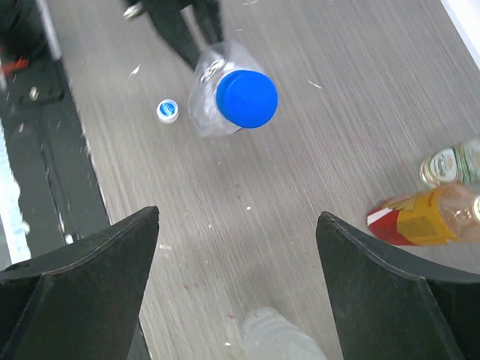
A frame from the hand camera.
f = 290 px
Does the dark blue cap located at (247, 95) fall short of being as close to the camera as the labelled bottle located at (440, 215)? No.
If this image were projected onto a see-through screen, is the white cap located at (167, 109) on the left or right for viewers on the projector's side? Left.
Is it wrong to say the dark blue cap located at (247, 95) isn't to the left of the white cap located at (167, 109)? No.
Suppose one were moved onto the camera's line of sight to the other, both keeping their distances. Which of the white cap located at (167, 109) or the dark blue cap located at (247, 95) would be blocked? The white cap.
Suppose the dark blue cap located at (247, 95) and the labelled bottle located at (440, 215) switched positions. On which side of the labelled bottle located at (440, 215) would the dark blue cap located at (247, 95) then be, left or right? Right.
